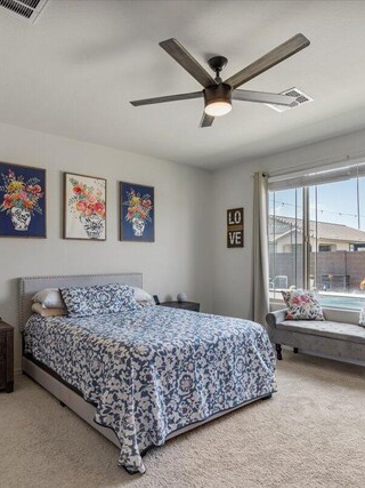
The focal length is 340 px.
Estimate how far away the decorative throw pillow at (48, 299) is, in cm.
359.2
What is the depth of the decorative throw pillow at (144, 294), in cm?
432.8
